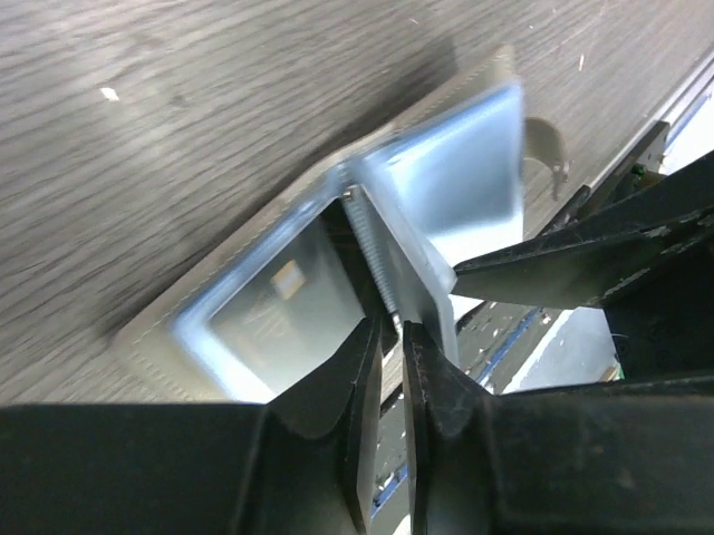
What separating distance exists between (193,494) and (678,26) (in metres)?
0.491

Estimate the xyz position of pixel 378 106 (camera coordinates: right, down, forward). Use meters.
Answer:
(0.008, -0.054, 0.161)

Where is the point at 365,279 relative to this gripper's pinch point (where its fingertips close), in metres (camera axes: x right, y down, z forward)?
(-0.006, -0.015, 0.024)

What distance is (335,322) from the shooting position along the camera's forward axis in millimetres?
170

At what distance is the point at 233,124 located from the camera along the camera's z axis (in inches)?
4.98

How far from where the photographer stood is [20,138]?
0.097 metres

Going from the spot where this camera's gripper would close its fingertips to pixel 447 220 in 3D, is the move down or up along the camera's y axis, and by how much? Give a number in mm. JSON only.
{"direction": "up", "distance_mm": 36}

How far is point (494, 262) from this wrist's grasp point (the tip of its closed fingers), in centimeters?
4.0

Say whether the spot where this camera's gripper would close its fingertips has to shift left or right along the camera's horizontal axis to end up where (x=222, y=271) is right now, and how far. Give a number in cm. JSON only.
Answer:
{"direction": "left", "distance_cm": 4.6}

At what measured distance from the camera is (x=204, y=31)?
0.113m

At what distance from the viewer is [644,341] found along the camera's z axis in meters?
0.164

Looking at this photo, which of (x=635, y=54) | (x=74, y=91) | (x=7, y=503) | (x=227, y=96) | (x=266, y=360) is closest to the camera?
(x=7, y=503)

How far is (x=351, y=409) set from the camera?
0.079m

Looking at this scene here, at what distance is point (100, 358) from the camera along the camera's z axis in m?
0.124

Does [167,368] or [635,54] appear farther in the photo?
[635,54]

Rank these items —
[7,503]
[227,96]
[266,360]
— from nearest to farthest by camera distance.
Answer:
[7,503], [227,96], [266,360]

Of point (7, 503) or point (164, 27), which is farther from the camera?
point (164, 27)

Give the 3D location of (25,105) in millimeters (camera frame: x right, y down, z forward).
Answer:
(-62, -30, 95)

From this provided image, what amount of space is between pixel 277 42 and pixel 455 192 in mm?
74

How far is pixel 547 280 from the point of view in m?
0.162

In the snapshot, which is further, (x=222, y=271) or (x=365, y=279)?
(x=365, y=279)

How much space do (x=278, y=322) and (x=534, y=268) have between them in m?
0.085

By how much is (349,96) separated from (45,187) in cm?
8.6

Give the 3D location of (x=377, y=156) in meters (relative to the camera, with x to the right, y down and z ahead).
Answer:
(0.007, -0.033, 0.146)

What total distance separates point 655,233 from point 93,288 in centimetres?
15.5

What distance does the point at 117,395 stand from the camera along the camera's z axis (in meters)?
0.131
